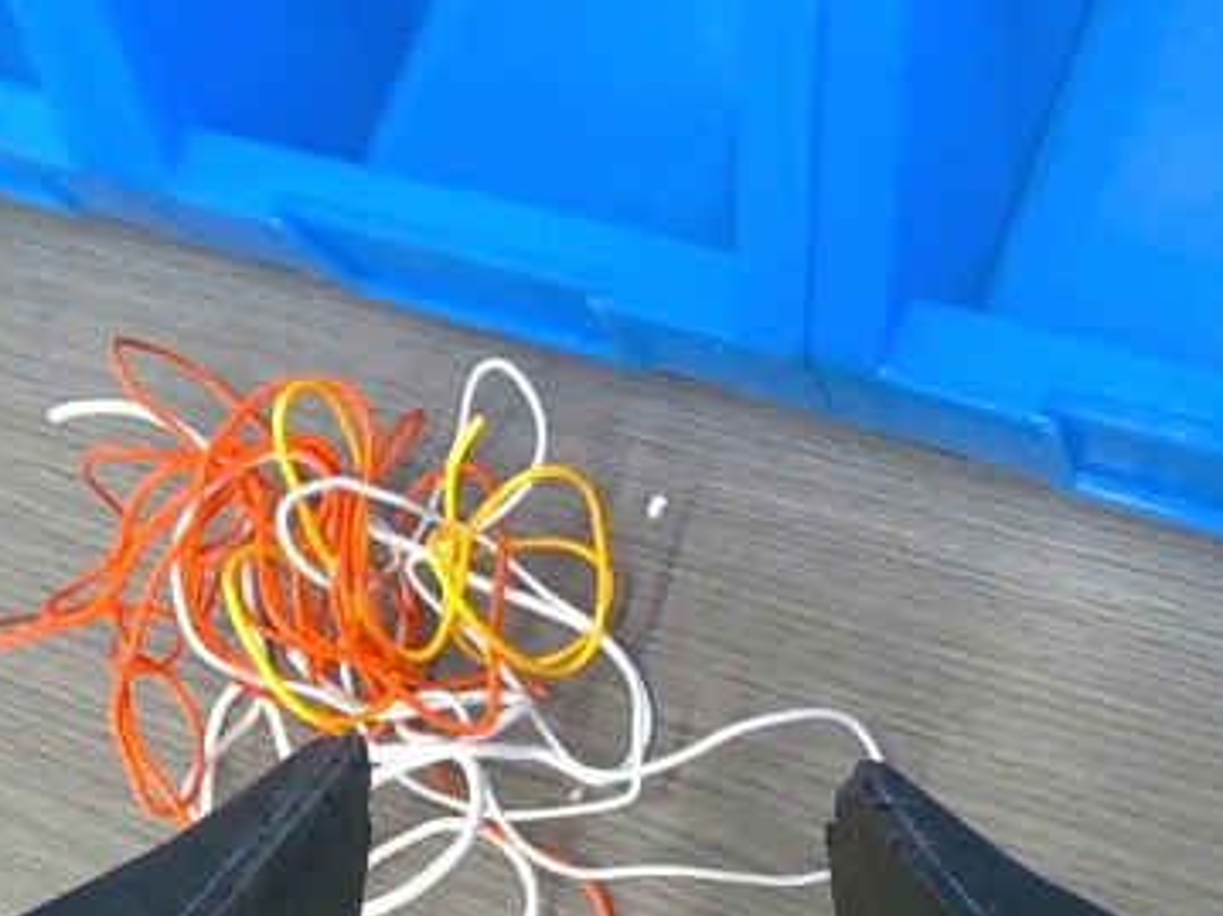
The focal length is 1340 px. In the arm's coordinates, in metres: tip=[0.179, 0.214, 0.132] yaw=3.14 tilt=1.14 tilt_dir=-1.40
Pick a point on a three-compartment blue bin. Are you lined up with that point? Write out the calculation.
Three-compartment blue bin: at (1221, 168)
Going straight down, the gripper lands at: (812, 855)
Error right in the picture ≈ 0.084 m
Error up in the picture ≈ 0.128 m
Picture right, in the arm's axes = (cos(yaw), sin(yaw)) = (cos(3.14), sin(3.14)) = (-1.000, 0.002)
Picture up, in the arm's axes = (-sin(yaw), cos(yaw)) = (-0.002, -1.000)
Move = error right × picture right + error up × picture up = 0.084 × (-1.000, 0.002) + 0.128 × (-0.002, -1.000) = (-0.084, -0.128) m
New position = tip + move = (0.179, 0.214) + (-0.084, -0.128) = (0.095, 0.086) m
Distance to move = √((-0.084)² + (-0.128)²) = 0.153 m
Lined up (within 0.02 m)? 0.153 ≥ 0.02, so no
